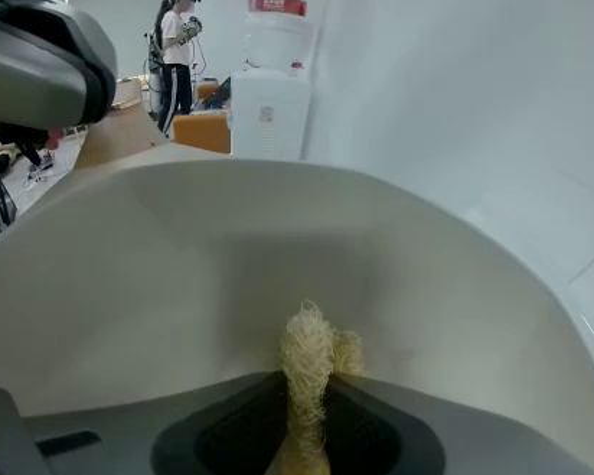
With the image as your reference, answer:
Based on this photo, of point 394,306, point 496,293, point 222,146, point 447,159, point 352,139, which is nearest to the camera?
point 496,293

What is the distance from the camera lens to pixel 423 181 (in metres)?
0.38

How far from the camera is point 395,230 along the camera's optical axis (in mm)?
107

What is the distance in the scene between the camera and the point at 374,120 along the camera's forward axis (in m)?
0.50

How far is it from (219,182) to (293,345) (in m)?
0.09

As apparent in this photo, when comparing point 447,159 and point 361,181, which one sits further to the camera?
point 447,159

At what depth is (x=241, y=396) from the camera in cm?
7.0

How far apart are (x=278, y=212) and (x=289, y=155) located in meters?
0.87

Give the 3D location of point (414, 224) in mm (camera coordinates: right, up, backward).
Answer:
(59, 7, -102)

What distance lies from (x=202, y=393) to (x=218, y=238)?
0.07 m

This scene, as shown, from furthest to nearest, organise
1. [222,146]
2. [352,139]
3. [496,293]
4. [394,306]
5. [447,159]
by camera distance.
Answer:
[222,146], [352,139], [447,159], [394,306], [496,293]

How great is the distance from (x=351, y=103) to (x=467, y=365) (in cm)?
68.1

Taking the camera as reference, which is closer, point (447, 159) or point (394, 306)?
point (394, 306)

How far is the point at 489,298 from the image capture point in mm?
89

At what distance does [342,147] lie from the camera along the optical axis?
2.168 ft

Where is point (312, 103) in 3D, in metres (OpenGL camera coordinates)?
(0.056, 0.529, -0.798)

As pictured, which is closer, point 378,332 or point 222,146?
point 378,332

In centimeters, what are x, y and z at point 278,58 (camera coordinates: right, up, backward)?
(-6.8, 64.2, -67.6)

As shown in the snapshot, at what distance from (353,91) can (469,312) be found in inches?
25.99

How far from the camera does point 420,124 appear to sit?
36.9 cm

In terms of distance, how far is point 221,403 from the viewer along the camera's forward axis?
62 millimetres

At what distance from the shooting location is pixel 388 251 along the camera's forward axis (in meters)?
0.11

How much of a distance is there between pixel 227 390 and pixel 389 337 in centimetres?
10.2
